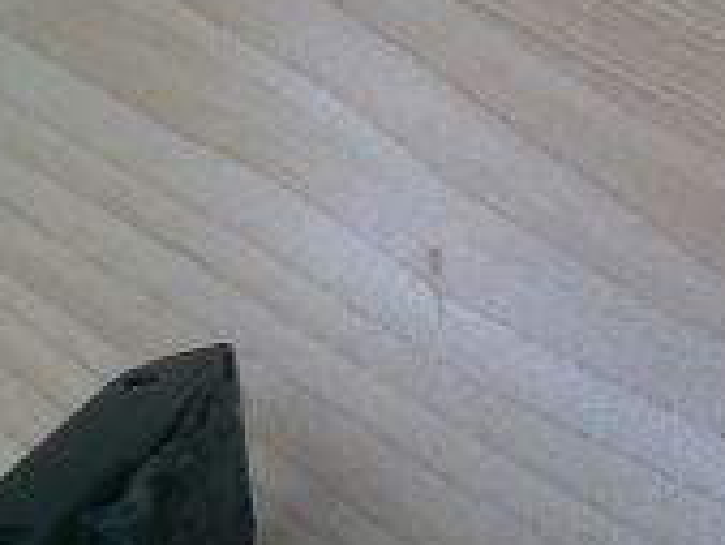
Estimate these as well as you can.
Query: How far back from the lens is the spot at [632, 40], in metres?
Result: 0.140 meters
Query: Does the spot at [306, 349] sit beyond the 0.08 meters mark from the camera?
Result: yep
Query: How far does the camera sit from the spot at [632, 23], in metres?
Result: 0.142 meters
